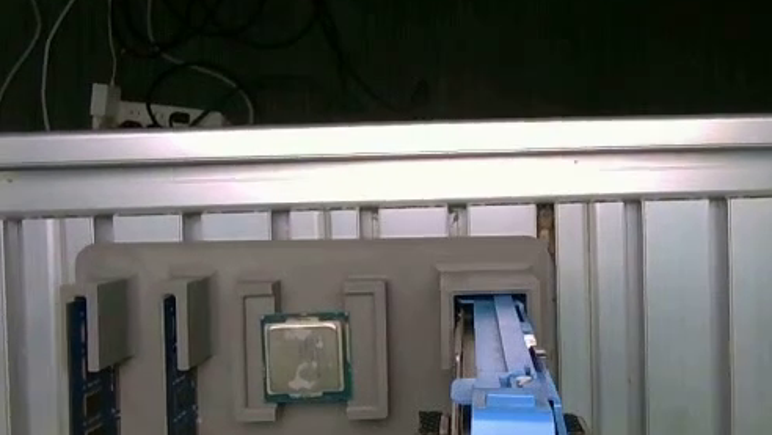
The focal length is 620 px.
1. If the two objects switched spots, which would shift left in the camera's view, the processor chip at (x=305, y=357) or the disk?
the disk
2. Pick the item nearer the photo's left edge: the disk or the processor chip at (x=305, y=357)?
the processor chip
